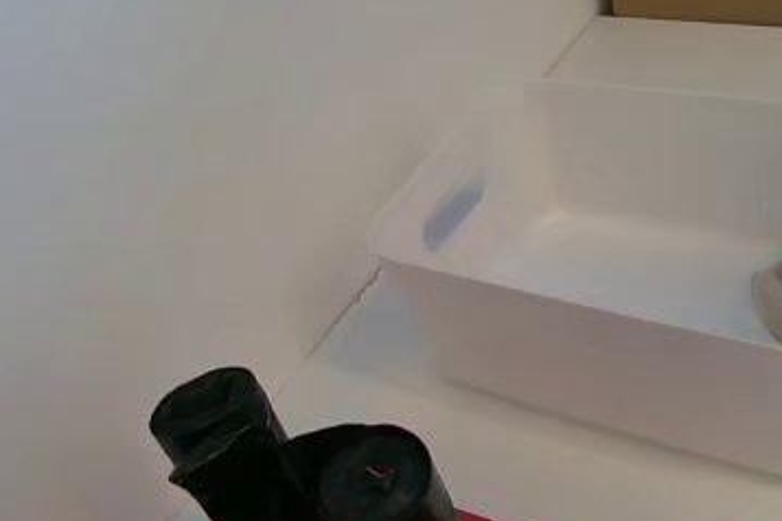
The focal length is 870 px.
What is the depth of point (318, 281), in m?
0.606
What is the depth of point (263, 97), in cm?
53.3
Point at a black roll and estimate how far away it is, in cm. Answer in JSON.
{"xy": [386, 504], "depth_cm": 30.7}
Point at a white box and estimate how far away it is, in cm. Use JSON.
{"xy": [577, 241], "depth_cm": 64.2}
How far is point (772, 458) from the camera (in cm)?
44.9
